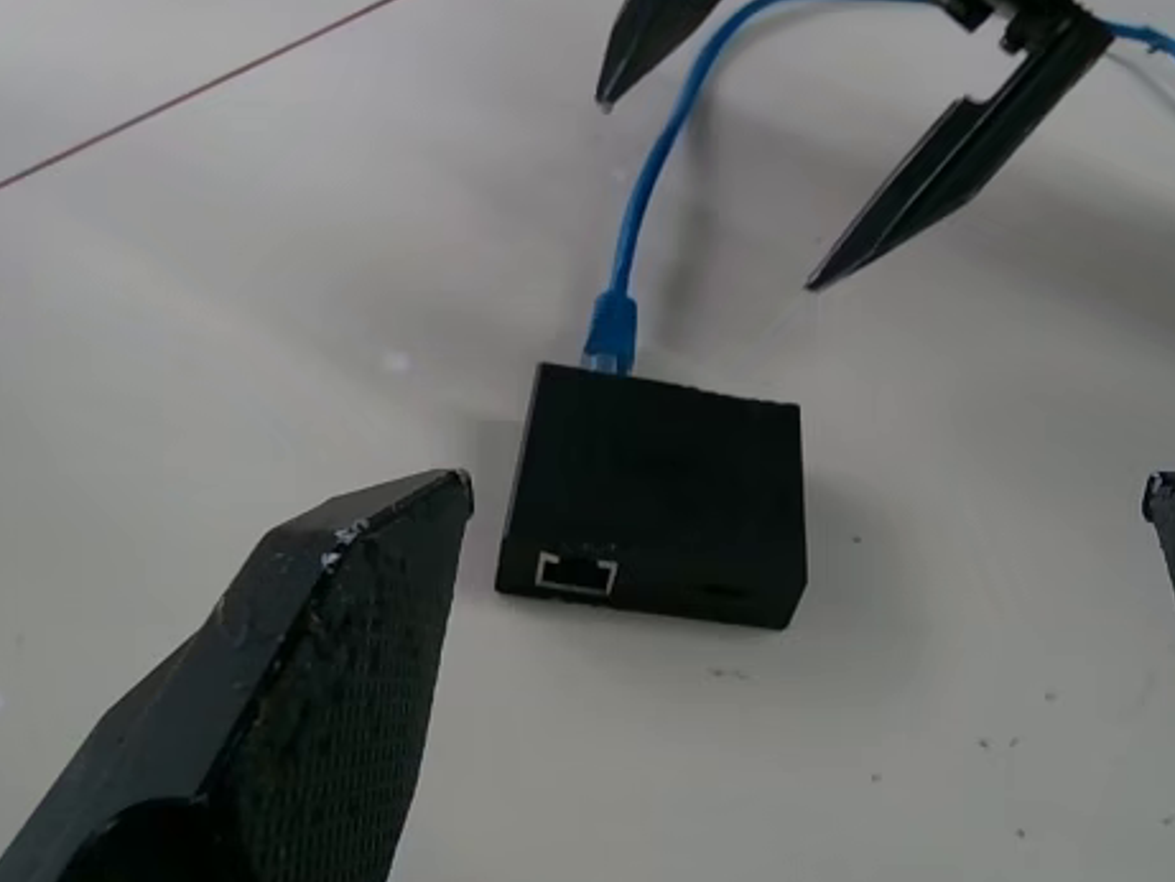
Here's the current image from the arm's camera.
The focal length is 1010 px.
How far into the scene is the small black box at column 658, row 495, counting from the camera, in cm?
18.1 centimeters
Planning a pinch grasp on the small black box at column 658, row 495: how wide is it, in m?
0.052 meters
